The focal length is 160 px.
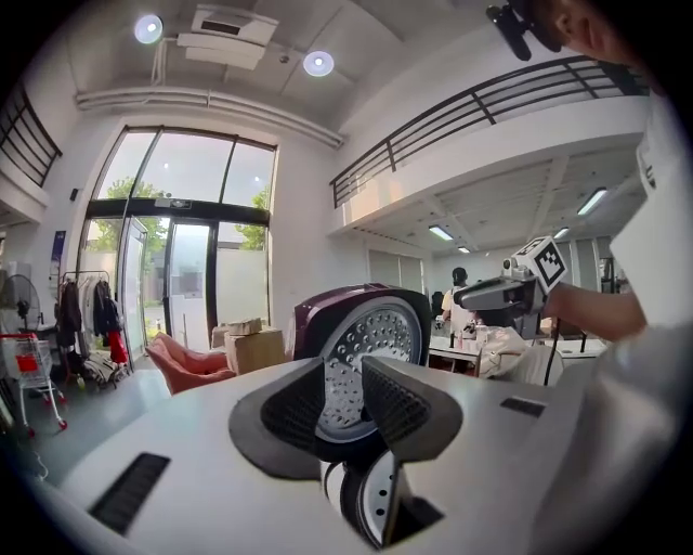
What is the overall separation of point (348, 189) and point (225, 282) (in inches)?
116.41

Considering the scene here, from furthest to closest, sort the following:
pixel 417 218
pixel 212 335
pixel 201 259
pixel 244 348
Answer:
pixel 417 218 > pixel 201 259 > pixel 212 335 > pixel 244 348

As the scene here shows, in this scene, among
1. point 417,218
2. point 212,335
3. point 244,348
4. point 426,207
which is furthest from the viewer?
point 417,218

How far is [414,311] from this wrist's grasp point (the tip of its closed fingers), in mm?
179

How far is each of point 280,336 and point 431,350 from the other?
69.53 inches

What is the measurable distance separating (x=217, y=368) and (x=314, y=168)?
158.13 inches

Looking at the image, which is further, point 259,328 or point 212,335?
point 212,335

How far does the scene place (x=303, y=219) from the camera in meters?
3.08

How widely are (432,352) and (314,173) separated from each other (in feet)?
13.10

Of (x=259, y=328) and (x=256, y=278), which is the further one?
(x=256, y=278)

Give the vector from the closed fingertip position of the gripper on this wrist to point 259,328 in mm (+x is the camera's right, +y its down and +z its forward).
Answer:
(-843, 458, 1396)

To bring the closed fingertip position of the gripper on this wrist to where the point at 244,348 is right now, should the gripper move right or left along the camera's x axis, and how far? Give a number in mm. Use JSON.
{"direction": "left", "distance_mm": 934}

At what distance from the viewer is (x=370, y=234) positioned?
168.05 inches

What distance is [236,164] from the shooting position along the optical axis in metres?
2.50

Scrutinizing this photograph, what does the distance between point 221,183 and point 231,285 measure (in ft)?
6.20

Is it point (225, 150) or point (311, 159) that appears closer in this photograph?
point (225, 150)

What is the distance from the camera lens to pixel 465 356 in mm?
1415

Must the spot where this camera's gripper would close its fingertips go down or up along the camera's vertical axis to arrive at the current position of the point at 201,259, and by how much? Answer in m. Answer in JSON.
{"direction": "up", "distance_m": 0.352}

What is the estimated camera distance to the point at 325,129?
2982 millimetres

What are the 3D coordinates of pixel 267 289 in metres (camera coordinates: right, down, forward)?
(-1.317, 0.209, 2.746)

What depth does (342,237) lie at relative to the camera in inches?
143.88

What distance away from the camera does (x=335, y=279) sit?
3.44 meters

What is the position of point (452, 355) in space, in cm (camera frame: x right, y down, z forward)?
(122.3, 85.9, 153.2)

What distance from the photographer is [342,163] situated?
3.40 metres

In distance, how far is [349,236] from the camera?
12.383ft

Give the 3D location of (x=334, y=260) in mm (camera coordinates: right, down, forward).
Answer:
(-180, -373, 3455)

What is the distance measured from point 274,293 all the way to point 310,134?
3.63 meters
